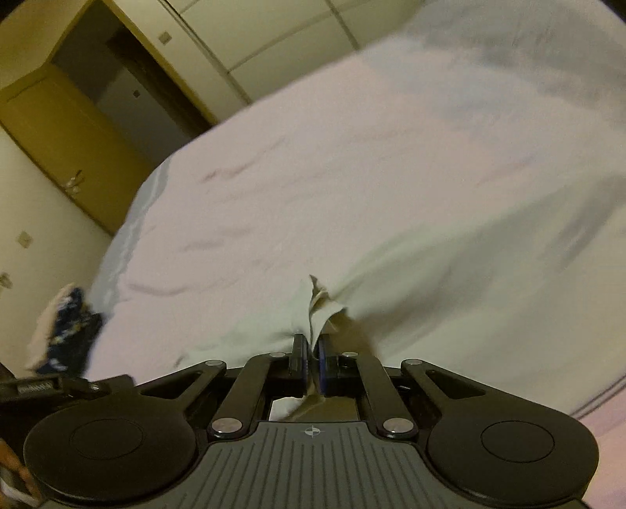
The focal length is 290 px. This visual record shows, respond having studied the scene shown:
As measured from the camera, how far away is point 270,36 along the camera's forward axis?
1428 mm

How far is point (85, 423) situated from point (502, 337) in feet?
0.77

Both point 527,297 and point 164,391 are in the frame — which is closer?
point 164,391

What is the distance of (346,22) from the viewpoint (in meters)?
1.33

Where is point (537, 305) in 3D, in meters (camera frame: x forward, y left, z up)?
(0.169, -0.176, -0.029)

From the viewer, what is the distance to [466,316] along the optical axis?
20.5cm

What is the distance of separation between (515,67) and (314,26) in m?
1.56

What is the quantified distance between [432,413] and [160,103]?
8.984ft

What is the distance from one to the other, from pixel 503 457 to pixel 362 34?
2.04 m

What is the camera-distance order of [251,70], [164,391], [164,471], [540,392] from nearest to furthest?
[164,471] < [164,391] < [540,392] < [251,70]

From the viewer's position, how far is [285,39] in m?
1.44

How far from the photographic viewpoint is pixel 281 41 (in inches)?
57.24

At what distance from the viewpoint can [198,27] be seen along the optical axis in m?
1.34

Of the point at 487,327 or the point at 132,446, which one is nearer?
the point at 132,446

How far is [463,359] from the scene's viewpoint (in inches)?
7.22

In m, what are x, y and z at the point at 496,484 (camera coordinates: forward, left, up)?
(0.032, -0.034, -0.039)

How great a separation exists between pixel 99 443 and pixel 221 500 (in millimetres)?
29

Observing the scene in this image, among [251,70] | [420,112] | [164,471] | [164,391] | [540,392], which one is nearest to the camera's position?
[164,471]

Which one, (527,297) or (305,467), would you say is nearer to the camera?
(305,467)

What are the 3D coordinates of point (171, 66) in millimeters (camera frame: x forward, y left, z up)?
(1537, 951, 1427)

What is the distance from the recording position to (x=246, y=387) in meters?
0.07

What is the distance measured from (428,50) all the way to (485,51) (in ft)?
0.57

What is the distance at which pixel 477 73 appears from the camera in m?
0.39
